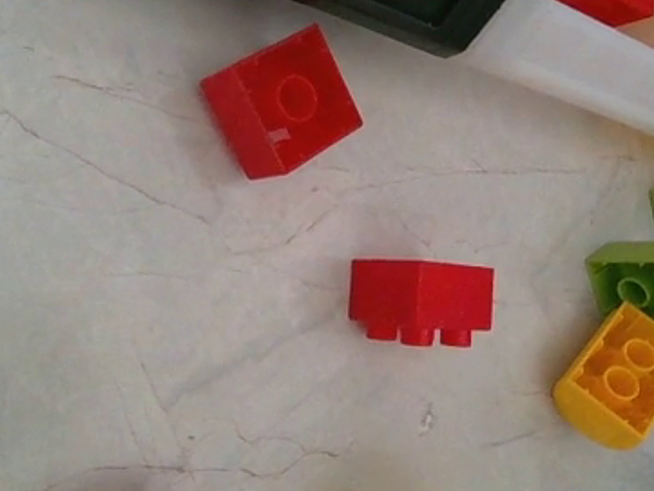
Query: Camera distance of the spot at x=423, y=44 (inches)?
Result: The camera is 8.2 in from the spot at x=423, y=44.
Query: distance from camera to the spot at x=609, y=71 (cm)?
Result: 24.4 cm, roughly.
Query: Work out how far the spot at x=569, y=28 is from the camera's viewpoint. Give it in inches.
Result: I'd say 8.8 in.
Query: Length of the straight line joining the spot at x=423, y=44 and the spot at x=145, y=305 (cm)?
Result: I'd say 11.0 cm.
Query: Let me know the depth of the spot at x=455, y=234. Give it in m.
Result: Around 0.255 m.
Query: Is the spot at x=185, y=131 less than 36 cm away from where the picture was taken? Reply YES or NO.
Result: YES
